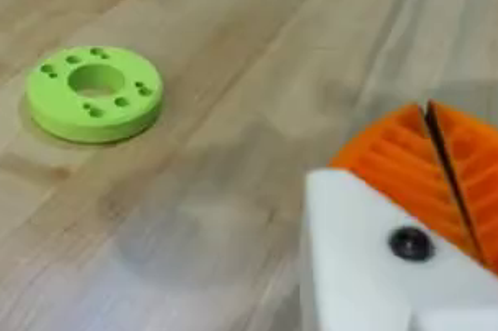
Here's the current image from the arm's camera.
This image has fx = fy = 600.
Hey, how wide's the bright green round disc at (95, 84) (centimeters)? 8.4 cm
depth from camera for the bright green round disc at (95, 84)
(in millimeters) 422 mm
